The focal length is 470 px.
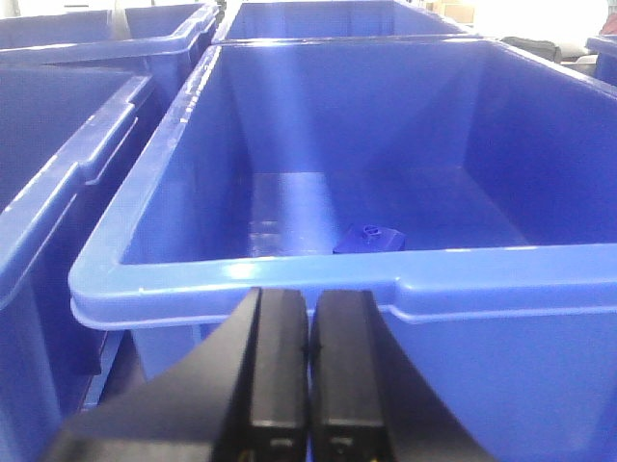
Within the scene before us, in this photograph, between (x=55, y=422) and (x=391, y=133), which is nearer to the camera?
(x=55, y=422)

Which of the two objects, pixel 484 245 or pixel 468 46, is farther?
pixel 468 46

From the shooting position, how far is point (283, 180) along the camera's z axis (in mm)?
619

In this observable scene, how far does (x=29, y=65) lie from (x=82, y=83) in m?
0.05

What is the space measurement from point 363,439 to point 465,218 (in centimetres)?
48.8

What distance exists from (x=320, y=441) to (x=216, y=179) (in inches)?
14.52

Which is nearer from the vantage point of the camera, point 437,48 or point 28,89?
point 28,89

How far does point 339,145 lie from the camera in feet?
2.05

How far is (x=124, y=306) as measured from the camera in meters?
0.17

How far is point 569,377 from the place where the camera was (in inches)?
8.09

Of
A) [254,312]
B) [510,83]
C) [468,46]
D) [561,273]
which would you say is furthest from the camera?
[468,46]

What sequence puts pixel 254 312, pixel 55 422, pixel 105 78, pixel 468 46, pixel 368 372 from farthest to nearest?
pixel 468 46, pixel 105 78, pixel 55 422, pixel 254 312, pixel 368 372

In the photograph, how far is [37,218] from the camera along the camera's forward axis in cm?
21.9

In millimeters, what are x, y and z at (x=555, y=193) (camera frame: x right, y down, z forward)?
(235, -14, 438)

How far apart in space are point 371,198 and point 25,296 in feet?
1.38

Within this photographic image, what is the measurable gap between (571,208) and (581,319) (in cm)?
26.6

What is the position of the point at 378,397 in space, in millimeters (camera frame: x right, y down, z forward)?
(13, 30, 77)

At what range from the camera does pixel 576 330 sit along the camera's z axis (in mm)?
188

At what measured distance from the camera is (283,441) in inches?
3.04

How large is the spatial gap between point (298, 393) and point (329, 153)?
0.56m

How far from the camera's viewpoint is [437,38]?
582 millimetres

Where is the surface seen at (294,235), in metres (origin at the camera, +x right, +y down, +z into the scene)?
(-0.003, 0.027, 0.504)

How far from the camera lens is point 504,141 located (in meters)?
0.53
